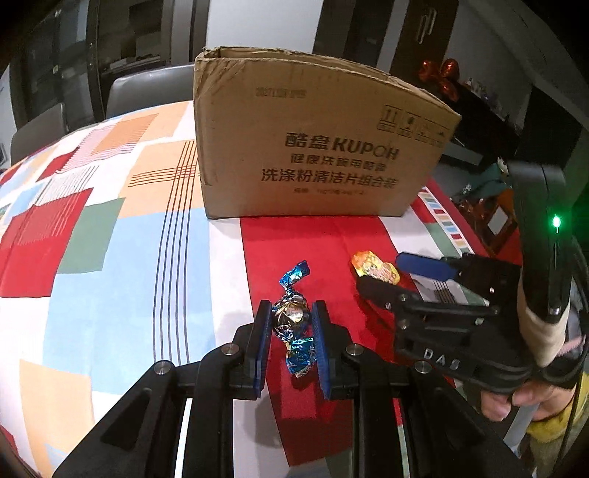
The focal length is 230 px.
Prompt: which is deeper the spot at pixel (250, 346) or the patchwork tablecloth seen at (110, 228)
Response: patchwork tablecloth seen at (110, 228)

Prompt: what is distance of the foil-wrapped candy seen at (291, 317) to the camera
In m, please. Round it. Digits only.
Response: 0.11

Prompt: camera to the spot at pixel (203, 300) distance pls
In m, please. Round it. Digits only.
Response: 0.16

